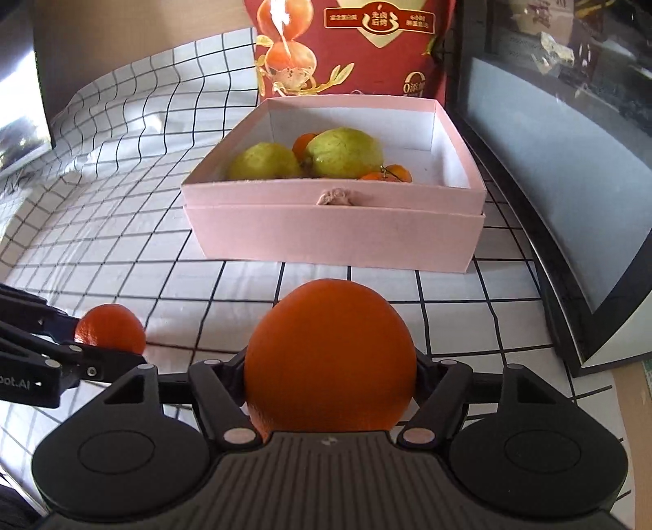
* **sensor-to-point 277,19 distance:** 10.3 inches.
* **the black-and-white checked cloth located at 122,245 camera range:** 10.1 inches.
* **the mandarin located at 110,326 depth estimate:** 5.3 inches.
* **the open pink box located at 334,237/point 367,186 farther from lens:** The open pink box located at 334,237.
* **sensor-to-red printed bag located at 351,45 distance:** 10.3 inches.
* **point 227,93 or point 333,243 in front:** Point 333,243.
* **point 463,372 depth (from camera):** 3.3 inches.
